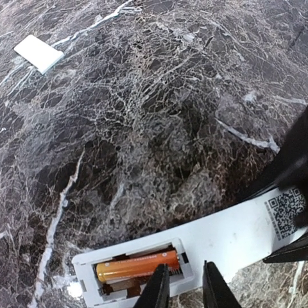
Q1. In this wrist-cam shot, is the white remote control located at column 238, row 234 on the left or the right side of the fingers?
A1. Right, I think.

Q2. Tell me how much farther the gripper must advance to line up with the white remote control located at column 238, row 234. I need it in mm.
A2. Roughly 23 millimeters ahead of the tips.

